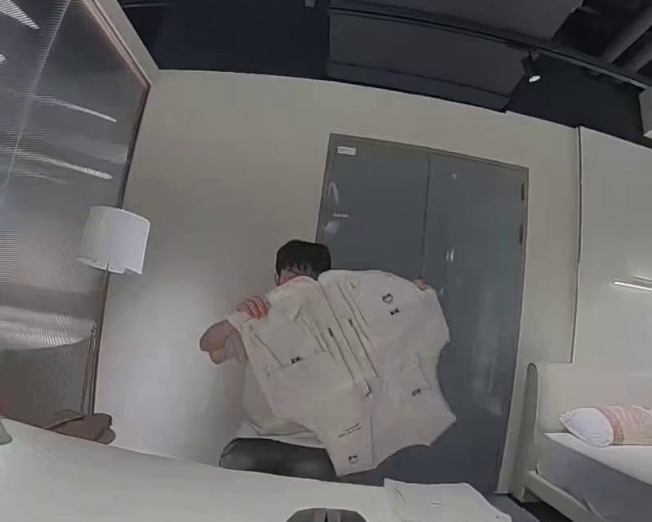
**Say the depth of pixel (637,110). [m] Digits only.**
3.25

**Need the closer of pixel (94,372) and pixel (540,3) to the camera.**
pixel (540,3)

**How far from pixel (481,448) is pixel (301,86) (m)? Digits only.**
2.79

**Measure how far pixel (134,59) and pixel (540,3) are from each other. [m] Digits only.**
2.51

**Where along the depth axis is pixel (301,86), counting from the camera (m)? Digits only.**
3.15

